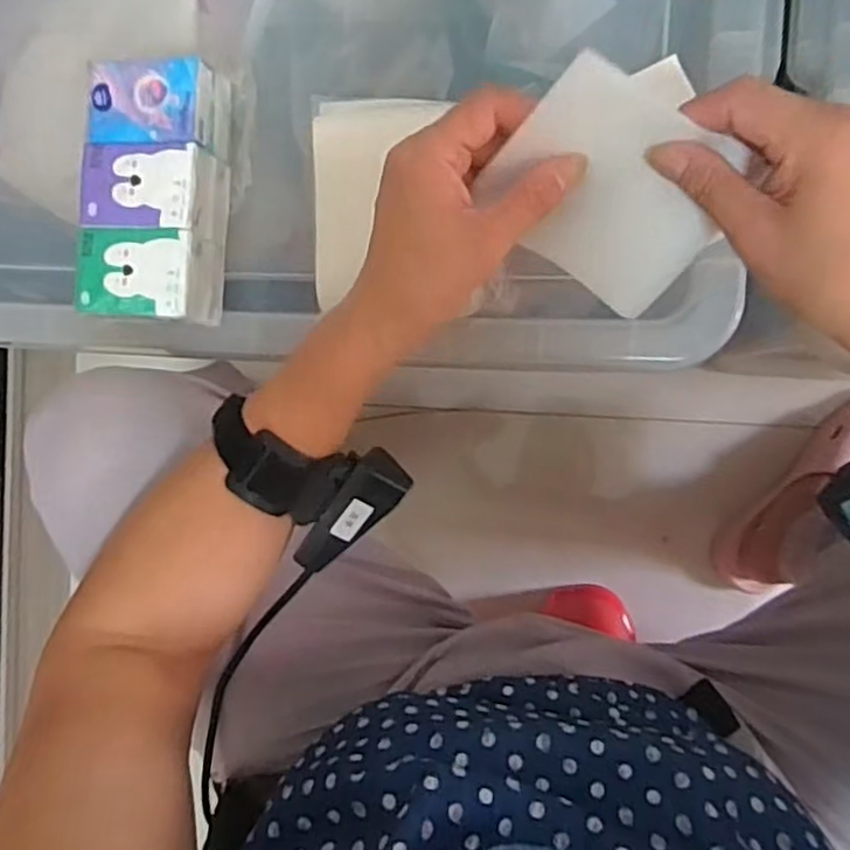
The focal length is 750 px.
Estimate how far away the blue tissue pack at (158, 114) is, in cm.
46.6
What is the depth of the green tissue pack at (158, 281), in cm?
46.8
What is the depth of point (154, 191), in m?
0.448
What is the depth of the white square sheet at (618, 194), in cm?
35.3
